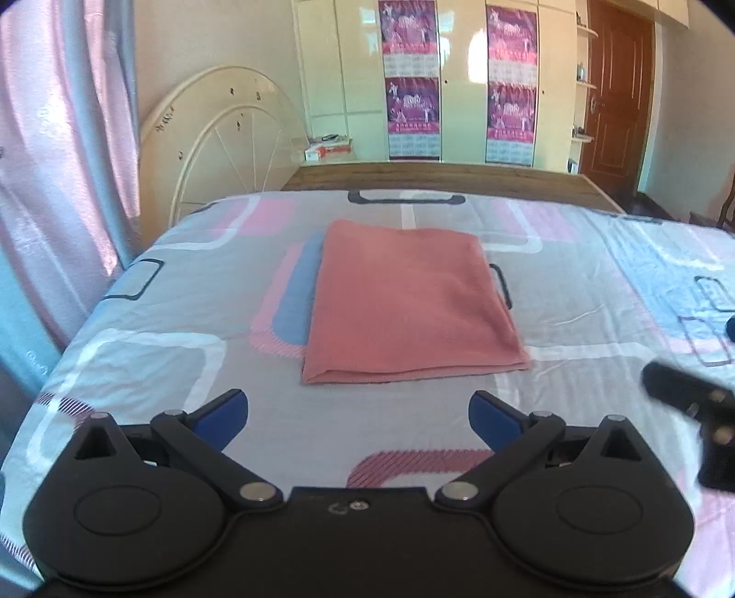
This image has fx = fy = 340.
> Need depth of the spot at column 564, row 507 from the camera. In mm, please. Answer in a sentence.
The spot at column 564, row 507 appears at a camera distance of 49 millimetres.
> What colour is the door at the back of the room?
Reddish brown
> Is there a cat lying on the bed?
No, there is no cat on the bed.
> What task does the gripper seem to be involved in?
It seems to be folding or handling a cloth on a bed.
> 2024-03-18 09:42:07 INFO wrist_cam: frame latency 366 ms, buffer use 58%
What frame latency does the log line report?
366 ms
